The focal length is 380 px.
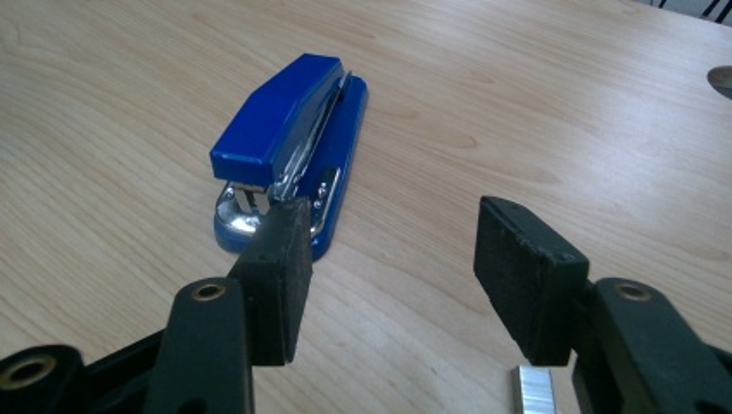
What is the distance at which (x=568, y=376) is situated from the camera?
0.15 metres

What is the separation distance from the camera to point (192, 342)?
56 millimetres

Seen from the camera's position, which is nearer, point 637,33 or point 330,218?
point 330,218

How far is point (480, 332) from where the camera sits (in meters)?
0.16

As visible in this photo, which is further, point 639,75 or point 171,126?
point 639,75

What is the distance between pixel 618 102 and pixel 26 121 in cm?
38.2

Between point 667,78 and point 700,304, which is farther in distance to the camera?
point 667,78

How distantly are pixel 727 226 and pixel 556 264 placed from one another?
0.635ft

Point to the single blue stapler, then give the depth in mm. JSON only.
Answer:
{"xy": [289, 137], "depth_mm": 152}

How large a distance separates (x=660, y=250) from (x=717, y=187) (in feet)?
0.21

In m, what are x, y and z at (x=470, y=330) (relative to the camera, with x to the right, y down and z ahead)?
(0.045, 0.053, 0.160)

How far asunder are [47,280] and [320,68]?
0.539 ft

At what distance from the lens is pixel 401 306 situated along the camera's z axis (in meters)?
0.17

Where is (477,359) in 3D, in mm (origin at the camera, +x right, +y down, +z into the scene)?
(46, 63, 153)

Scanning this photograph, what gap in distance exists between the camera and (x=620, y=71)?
10.61 inches

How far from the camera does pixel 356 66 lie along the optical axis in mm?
269

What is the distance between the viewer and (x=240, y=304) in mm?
65

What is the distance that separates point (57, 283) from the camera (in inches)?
6.73
